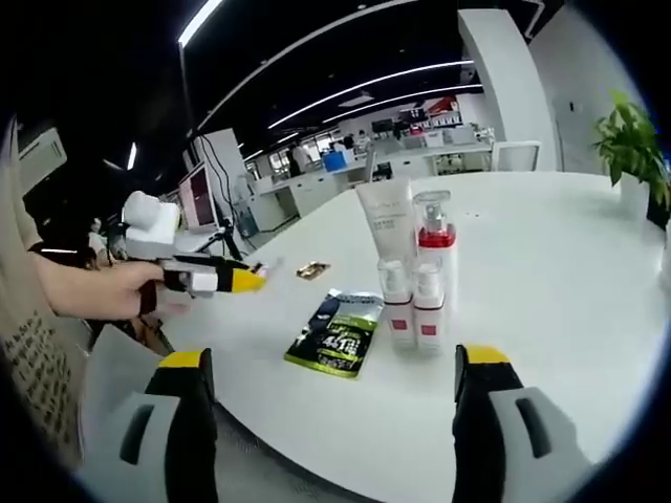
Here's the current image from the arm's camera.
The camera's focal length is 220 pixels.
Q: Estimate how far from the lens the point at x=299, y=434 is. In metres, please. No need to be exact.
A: 0.17 metres.
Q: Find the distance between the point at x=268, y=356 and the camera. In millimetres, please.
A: 297 millimetres.
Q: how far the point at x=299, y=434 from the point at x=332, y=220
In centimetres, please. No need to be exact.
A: 71 centimetres.
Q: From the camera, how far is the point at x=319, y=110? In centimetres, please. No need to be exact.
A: 479 centimetres.
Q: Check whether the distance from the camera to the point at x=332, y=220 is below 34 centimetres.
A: No.
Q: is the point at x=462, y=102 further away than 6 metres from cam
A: No.
